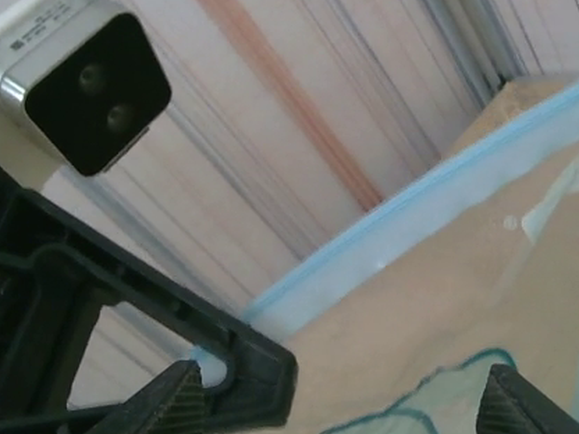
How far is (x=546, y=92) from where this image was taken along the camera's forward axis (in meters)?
0.624

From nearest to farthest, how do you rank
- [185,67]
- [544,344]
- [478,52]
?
[544,344] < [185,67] < [478,52]

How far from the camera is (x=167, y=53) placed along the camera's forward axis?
56.9cm

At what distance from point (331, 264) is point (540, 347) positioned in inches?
13.03

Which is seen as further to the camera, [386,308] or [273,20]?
[273,20]

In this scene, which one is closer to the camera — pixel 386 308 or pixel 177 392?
pixel 177 392

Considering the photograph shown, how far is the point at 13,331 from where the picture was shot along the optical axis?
0.433ft

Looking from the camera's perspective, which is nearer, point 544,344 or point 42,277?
point 42,277

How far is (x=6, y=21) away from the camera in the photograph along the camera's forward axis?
0.154m

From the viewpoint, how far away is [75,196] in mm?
561

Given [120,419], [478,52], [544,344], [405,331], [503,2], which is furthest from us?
[478,52]

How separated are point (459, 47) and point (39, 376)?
27.56 inches

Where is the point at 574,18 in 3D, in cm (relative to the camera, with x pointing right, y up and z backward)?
(32.1, 22.4, -58.7)

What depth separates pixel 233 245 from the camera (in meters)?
0.642

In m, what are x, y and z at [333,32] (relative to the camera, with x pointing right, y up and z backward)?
(0.052, 0.218, -0.640)

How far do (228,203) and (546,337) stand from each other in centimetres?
36.3

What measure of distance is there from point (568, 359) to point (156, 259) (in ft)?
1.366

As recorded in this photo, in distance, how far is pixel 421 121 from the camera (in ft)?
2.354

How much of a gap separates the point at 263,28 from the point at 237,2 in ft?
0.129

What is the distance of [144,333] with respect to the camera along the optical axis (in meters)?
0.618

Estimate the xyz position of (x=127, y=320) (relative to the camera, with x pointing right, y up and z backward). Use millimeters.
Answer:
(-173, -111, -608)

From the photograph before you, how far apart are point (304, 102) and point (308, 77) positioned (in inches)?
1.15

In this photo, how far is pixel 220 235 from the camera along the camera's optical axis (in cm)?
63.3
